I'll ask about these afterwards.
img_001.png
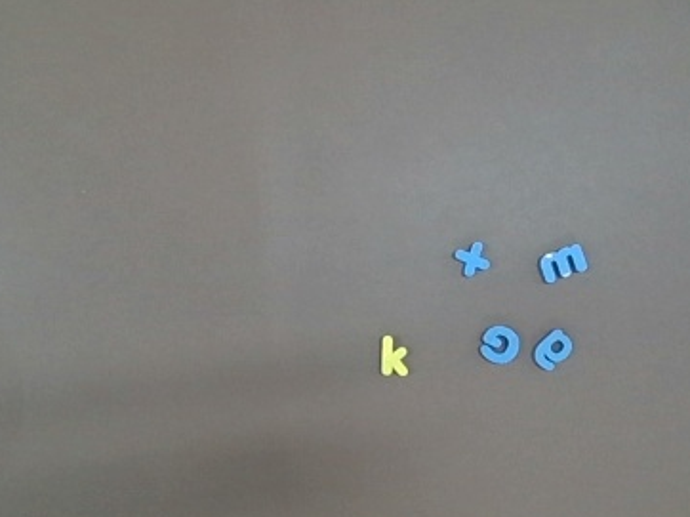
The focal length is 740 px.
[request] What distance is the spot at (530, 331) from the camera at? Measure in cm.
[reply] 61.7
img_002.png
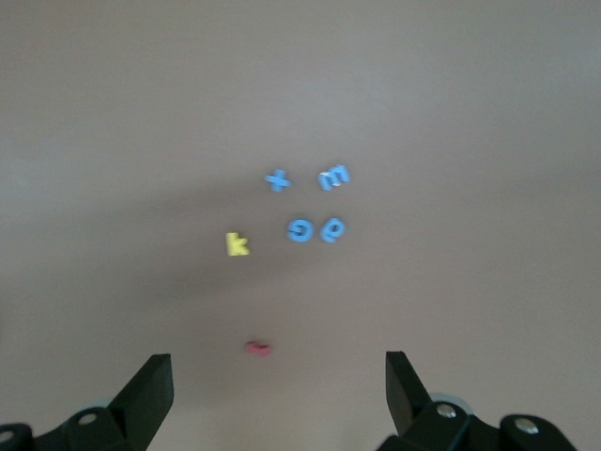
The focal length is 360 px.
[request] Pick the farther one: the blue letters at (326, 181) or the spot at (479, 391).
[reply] spot at (479, 391)
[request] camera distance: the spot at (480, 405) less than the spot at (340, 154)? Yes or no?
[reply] no
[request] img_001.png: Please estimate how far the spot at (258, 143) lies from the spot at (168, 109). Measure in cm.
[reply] 8.2
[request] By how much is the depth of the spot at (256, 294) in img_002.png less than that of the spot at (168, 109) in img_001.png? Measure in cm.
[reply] 10.8
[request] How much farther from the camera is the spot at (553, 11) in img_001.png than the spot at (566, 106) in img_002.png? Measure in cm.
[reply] 13.0
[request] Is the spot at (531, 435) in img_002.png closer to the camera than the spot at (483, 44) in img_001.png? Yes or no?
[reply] yes
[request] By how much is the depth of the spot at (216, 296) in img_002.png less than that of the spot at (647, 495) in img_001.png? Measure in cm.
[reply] 8.8
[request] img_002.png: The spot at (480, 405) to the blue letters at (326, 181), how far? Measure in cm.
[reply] 44.6
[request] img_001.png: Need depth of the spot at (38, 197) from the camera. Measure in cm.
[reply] 63.8
